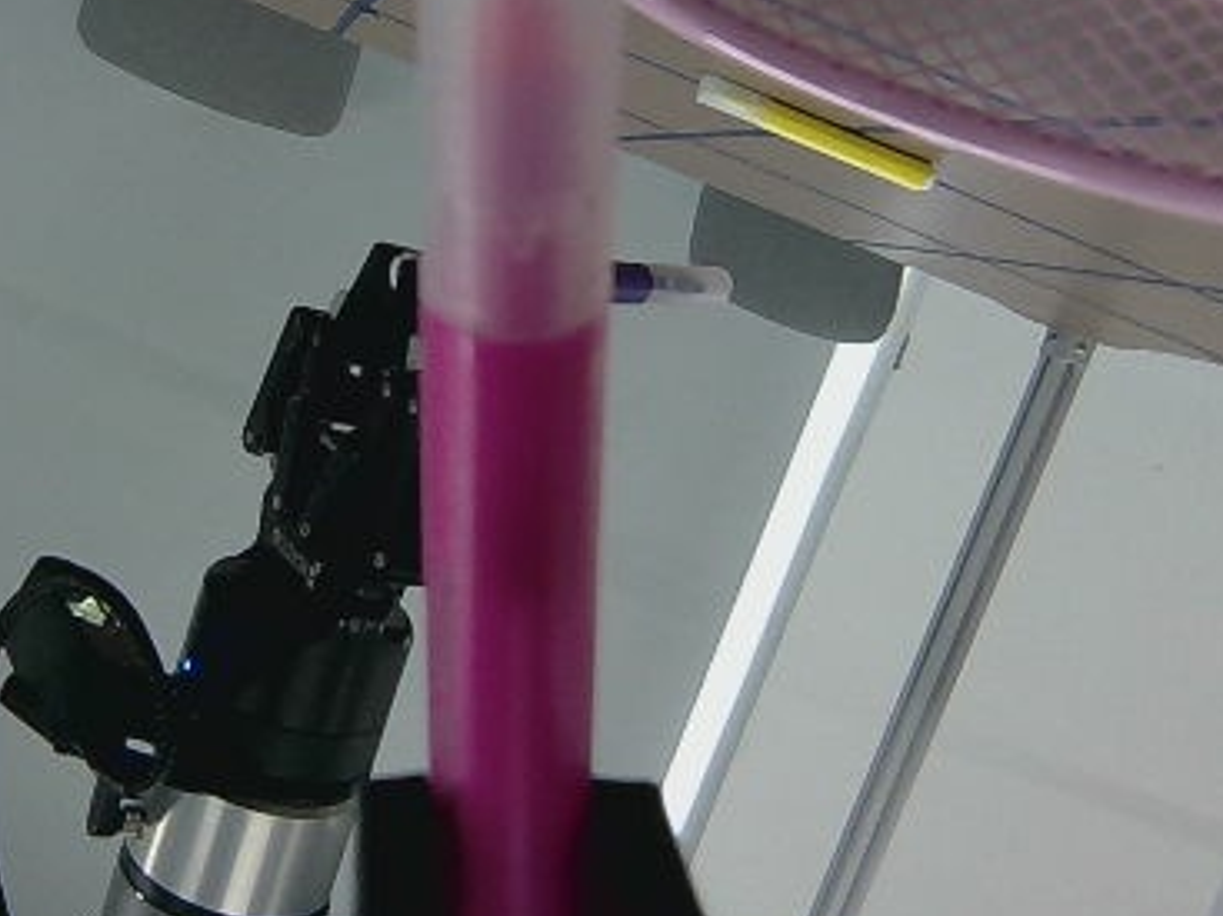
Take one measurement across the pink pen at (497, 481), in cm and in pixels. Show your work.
Actual size: about 1.5 cm
Opposite edges: (424, 481), (598, 481)
Size in pixels = 598 - 424 = 174 px
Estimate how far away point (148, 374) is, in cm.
254.3
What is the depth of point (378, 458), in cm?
52.1
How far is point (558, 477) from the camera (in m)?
0.131
